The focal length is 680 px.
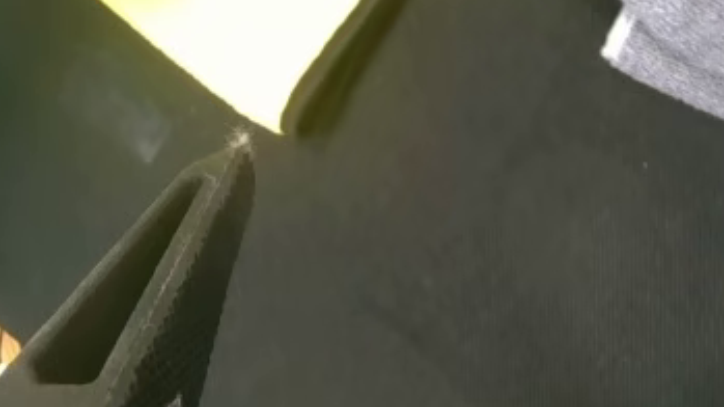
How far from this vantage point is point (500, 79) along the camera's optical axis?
268 millimetres

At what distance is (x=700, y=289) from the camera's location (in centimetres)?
24.9

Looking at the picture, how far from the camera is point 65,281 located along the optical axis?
1.193 feet

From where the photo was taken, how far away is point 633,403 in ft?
0.869

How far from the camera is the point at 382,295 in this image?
0.983 feet

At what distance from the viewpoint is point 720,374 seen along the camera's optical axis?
0.251 meters

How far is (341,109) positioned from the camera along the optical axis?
0.967 ft

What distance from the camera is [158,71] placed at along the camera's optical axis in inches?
12.87

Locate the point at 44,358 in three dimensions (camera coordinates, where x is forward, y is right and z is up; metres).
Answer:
(0.087, -0.038, -0.019)

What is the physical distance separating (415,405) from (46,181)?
0.215 metres

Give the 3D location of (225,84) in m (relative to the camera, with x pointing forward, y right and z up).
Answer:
(0.304, -0.058, 0.052)

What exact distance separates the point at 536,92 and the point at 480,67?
0.082 feet

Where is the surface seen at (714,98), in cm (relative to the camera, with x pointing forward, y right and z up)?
(22.3, 12.4, 3.7)

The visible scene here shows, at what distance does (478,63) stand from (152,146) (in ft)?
0.527

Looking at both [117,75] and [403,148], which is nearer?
[403,148]

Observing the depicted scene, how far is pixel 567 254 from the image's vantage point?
0.876 feet

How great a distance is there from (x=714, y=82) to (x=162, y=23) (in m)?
0.234

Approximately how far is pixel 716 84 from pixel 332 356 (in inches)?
7.82

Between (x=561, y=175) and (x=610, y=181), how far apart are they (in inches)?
0.78

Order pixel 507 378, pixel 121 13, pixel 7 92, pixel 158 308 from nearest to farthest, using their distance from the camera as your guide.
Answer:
pixel 158 308 → pixel 507 378 → pixel 121 13 → pixel 7 92

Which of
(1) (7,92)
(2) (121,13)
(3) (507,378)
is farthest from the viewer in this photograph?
(1) (7,92)

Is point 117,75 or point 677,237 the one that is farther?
point 117,75

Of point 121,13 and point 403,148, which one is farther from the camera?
point 121,13
